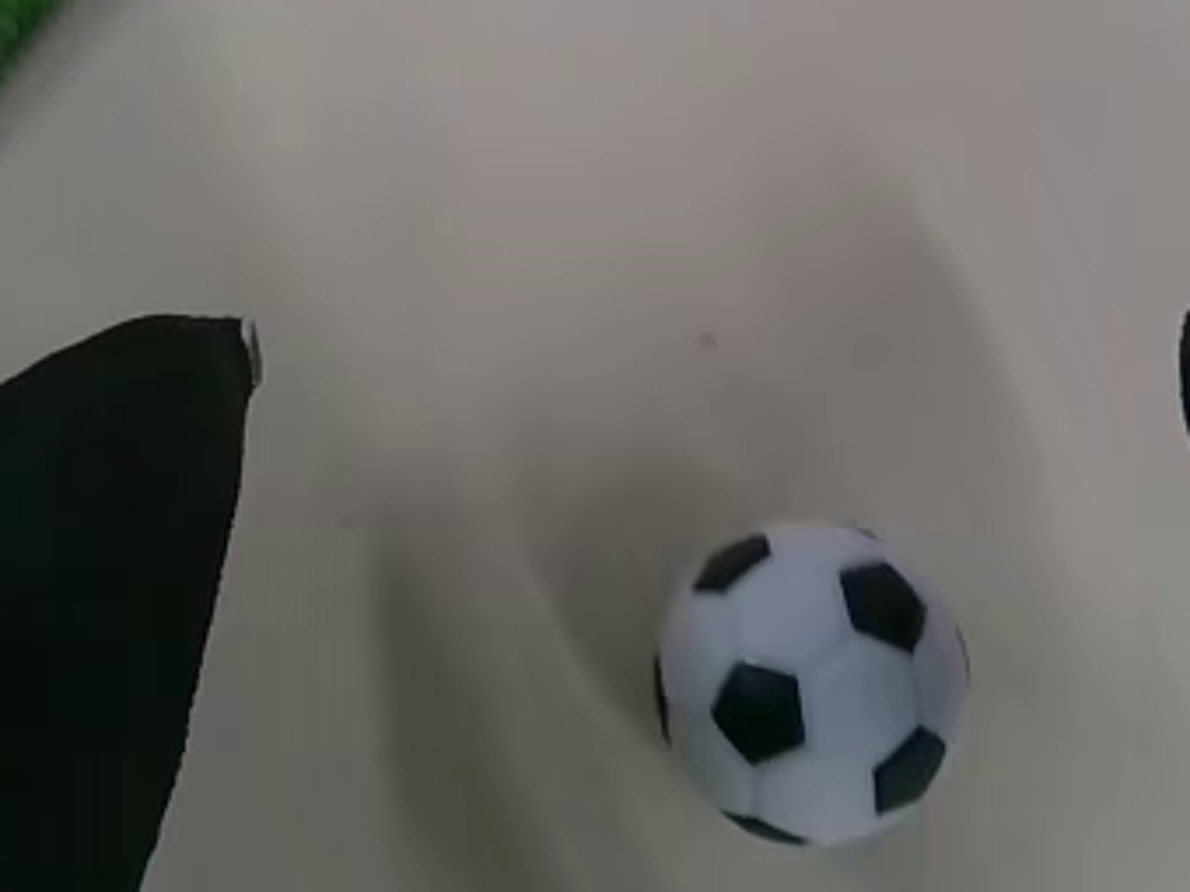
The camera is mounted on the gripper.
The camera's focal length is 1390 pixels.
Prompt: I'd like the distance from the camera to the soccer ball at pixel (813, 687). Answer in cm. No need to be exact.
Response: Maybe 10 cm.

